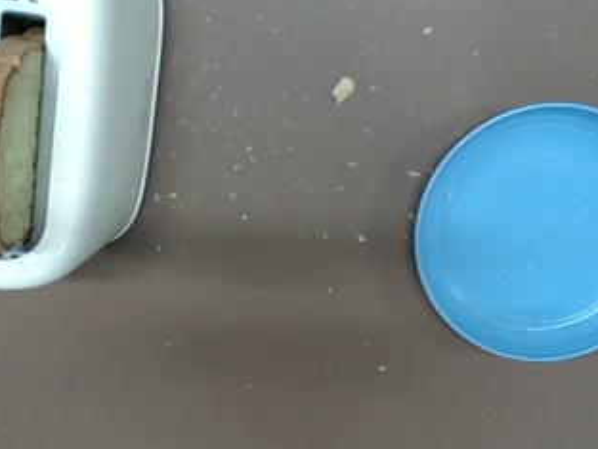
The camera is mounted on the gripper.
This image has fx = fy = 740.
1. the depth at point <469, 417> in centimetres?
Looks like 61.6 cm.
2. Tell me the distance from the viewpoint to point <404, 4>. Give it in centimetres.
Its depth is about 54.5 cm.
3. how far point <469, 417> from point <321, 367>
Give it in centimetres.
They're about 12.9 cm apart.
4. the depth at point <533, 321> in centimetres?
59.1 cm, roughly.
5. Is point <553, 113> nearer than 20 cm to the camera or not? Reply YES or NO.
NO.
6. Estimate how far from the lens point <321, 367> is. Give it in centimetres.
60.8 cm from the camera.
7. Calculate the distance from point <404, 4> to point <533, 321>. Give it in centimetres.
Looks like 26.6 cm.
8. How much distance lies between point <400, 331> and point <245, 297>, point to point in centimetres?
Around 12.8 cm, point to point.
